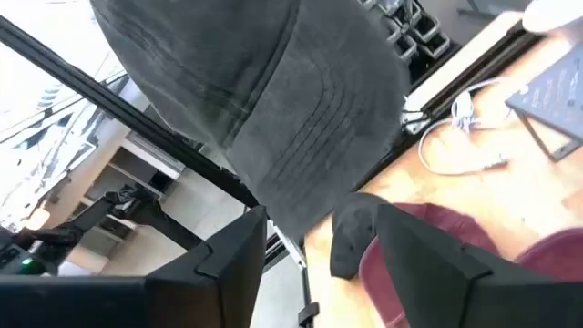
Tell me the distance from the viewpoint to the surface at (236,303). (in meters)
0.068 m

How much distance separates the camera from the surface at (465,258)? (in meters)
0.065 m

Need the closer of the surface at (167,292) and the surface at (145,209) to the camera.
the surface at (167,292)

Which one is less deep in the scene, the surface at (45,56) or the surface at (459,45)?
the surface at (45,56)

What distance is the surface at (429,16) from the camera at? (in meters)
2.061 m

